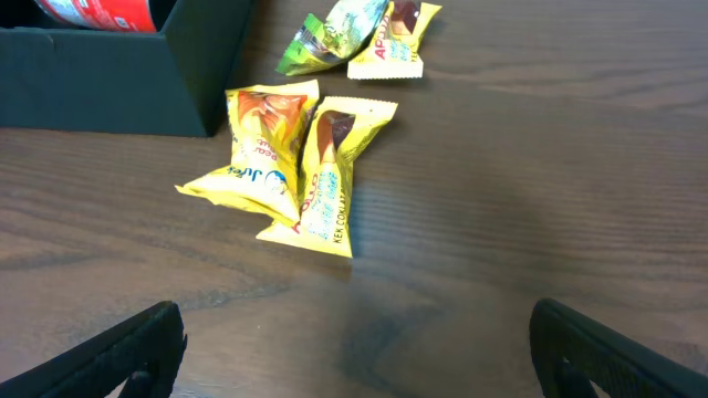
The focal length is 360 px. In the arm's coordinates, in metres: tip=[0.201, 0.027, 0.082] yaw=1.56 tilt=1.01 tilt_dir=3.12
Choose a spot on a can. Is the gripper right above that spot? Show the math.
Can: pixel (122, 16)
Where the gripper would land: (345, 376)
Error right in the picture ≈ -0.131 m
Error up in the picture ≈ 0.171 m
Picture right, in the arm's axes = (cos(yaw), sin(yaw)) = (cos(1.56), sin(1.56)) = (0.011, 1.000)
Picture up, in the arm's axes = (-sin(yaw), cos(yaw)) = (-1.000, 0.011)
Move = error right × picture right + error up × picture up = -0.131 × (0.011, 1.000) + 0.171 × (-1.000, 0.011) = (-0.172, -0.129) m
Target = tip + move = (0.201, 0.027) + (-0.172, -0.129) = (0.029, -0.102) m
Distance to move = √((-0.172)² + (-0.129)²) = 0.215 m
Lined up (within 0.02 m)? 0.215 ≥ 0.02, so no
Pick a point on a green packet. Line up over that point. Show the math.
Green packet: pixel (325, 43)
Where the gripper would land: (345, 376)
Error right in the picture ≈ -0.019 m
Error up in the picture ≈ 0.211 m
Picture right, in the arm's axes = (cos(yaw), sin(yaw)) = (cos(1.56), sin(1.56)) = (0.011, 1.000)
Picture up, in the arm's axes = (-sin(yaw), cos(yaw)) = (-1.000, 0.011)
Move = error right × picture right + error up × picture up = -0.019 × (0.011, 1.000) + 0.211 × (-1.000, 0.011) = (-0.211, -0.017) m
Target = tip + move = (0.201, 0.027) + (-0.211, -0.017) = (-0.010, 0.010) m
Distance to move = √((-0.211)² + (-0.017)²) = 0.212 m
Lined up to begin with (within 0.02 m)? 0.212 ≥ 0.02, so no
